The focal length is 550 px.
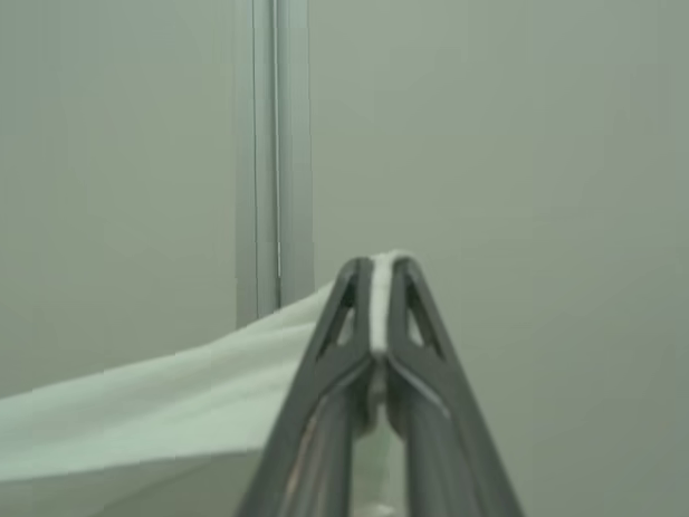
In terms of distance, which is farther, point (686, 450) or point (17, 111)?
point (17, 111)

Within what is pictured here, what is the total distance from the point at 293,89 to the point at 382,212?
154mm

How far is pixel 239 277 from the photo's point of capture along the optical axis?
541mm

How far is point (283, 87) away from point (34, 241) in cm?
29.0

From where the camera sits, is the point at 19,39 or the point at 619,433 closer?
the point at 619,433

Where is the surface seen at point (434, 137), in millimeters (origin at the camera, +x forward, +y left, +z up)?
(528, -88, 119)

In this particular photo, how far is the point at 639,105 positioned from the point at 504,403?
0.311m

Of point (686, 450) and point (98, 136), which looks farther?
point (98, 136)

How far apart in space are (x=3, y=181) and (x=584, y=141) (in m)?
0.575

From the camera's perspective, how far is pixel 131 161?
56.0 cm

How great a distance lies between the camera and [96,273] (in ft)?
1.814

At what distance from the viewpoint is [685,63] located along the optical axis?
0.494 m

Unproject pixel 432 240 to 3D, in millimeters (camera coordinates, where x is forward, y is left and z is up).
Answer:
(520, -84, 18)

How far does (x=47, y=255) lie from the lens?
1.832 feet

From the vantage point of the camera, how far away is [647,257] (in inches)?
19.24

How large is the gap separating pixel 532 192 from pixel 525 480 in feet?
0.872

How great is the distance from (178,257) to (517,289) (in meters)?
0.328

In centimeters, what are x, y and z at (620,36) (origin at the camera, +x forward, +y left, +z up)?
(50.6, -26.8, 21.7)

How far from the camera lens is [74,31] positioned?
575 mm

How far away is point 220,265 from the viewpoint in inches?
21.42

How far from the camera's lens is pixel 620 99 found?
0.502m
